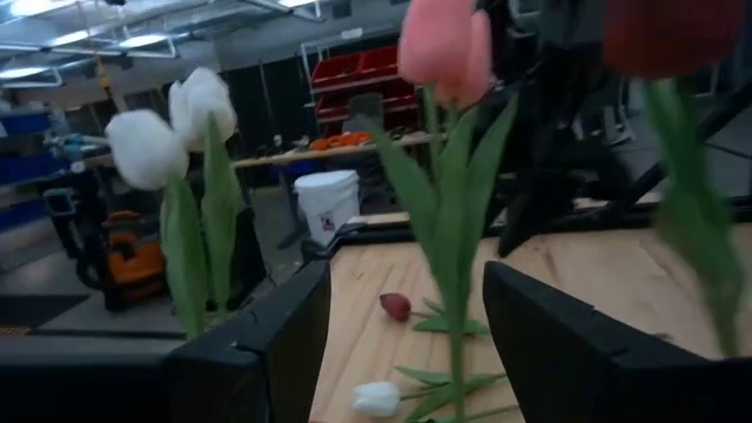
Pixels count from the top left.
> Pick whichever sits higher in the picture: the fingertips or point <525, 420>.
The fingertips.
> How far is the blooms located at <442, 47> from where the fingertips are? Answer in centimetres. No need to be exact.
~11 centimetres.
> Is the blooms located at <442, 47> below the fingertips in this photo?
No.
